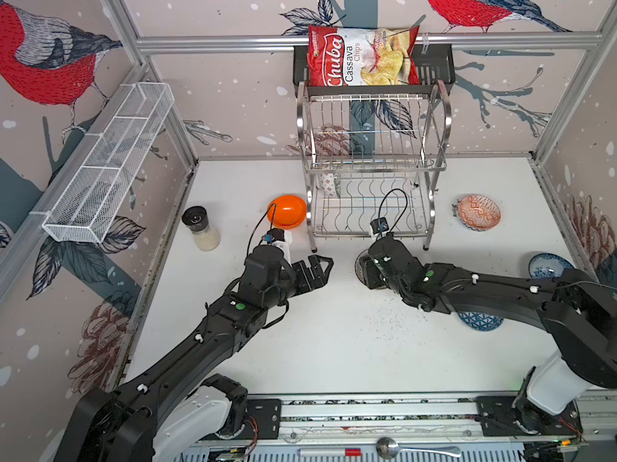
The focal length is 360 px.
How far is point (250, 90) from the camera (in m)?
1.107
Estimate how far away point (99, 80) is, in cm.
84.7
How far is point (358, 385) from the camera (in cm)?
79.6
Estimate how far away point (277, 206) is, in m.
1.049
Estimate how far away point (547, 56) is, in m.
1.025
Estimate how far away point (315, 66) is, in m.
0.919
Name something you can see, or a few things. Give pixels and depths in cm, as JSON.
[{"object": "red cassava chips bag", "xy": [338, 55], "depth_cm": 90.4}, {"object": "metal spoon", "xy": [387, 448], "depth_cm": 68.9}, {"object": "salt grinder with black cap", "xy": [196, 220], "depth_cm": 94.2}]
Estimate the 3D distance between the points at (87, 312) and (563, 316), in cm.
91.6
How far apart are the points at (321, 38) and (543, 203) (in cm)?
82.6
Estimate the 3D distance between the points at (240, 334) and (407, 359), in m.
0.428
